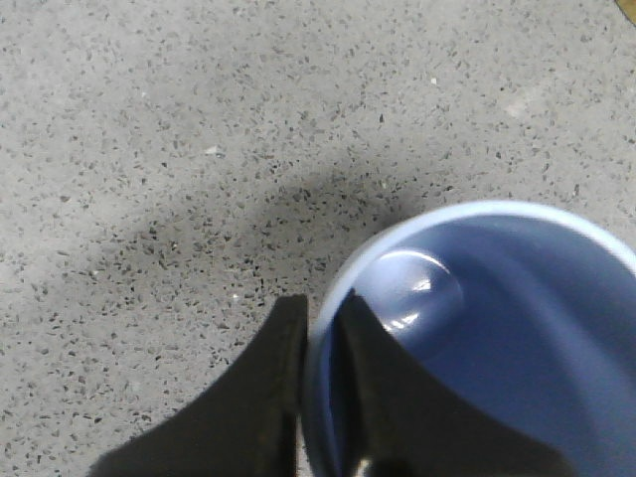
the point at <306, 41> distance from lens - 21.1cm
the point at <473, 459> distance from lens - 6.1cm
the point at <261, 338> distance from lens - 9.7cm
the point at <125, 260> distance from lens - 19.7cm
the point at <297, 226> distance from lens - 20.4cm
the point at <253, 388> distance from lens - 7.9cm
